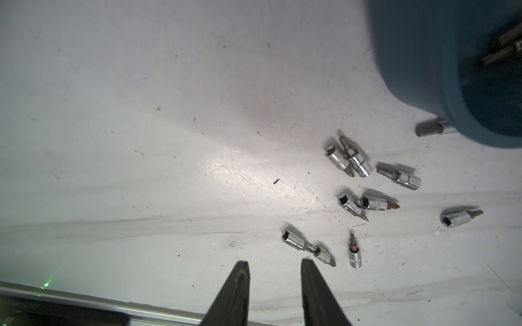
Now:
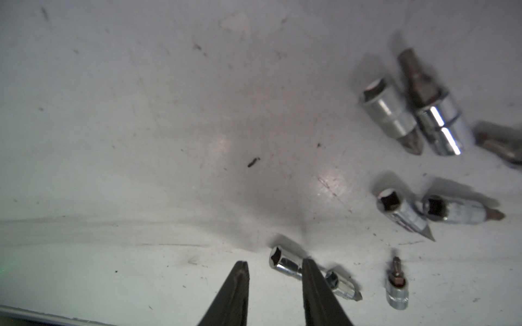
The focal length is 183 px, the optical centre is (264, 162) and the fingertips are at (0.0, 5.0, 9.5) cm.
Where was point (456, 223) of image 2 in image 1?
[374, 209]
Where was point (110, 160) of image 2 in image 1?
[201, 181]
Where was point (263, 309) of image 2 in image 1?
[272, 282]
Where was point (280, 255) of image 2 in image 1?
[288, 235]
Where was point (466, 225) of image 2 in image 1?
[379, 210]
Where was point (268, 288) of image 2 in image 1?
[277, 263]
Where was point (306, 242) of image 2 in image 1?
[302, 227]
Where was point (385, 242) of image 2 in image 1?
[345, 225]
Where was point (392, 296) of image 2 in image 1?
[352, 259]
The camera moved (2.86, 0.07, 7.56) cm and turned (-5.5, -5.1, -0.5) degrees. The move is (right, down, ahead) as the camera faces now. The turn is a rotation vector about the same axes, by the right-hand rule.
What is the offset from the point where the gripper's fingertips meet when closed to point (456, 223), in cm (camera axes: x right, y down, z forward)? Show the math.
Same point in image 1: (374, 209)
Lens distortion: small
With the camera's turn undone = (374, 209) rotated by (5.5, 5.1, 0.5) degrees = (394, 194)
Disparity in x = 394 − 456 = -62 px
Pixels from centre = 394 − 264 = 130 px
Depth = (focal length × move right − pixels from centre × move ahead) / disparity = (183 × 2.86 − 130 × 7.56) / (-62) = (523.38 − 982.8) / (-62) = -459.42 / (-62) = 7.4 cm
Right of the camera ≈ 7.8 cm
Down from the camera ≈ 2.3 cm
From the fingertips = (right, down, depth) − fingertips = (7.8, 2.3, 7.4) − (0.0, 5.0, 9.5) = (7.8, -2.7, -2.1) cm
If I closed now, would that point be between the fingertips? no
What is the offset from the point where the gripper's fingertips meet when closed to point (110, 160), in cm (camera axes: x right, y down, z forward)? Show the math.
Same point in image 1: (201, 181)
Lens distortion: small
With the camera's turn undone = (201, 181) rotated by (5.5, 5.1, 0.5) degrees = (219, 163)
Disparity in x = 219 − 110 = 109 px
Pixels from centre = 219 − 264 = -45 px
Depth = (focal length × move right − pixels from centre × move ahead) / disparity = (183 × 2.86 − (-45) × 7.56) / 109 = (523.38 − (-340.2)) / 109 = 863.58 / 109 = 7.9 cm
Right of the camera = (x − centre x) × depth / focal length = (110 − 264) × 7.9 / 183 = -6.6 cm
Down from the camera = (y − centre y) × depth / focal length = (160 − 162) × 7.9 / 183 = -0.1 cm
From the fingertips = (right, down, depth) − fingertips = (-6.6, -0.1, 7.9) − (0.0, 5.0, 9.5) = (-6.6, -5.1, -1.6) cm
If I closed now, would that point be between the fingertips? no
